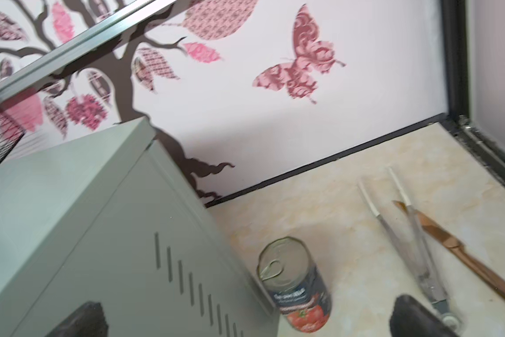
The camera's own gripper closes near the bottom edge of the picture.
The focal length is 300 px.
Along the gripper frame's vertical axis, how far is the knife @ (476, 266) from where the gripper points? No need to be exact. Down 21 cm.
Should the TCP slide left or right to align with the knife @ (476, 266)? Right.
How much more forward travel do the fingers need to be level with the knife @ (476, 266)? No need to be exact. Roughly 21 cm.
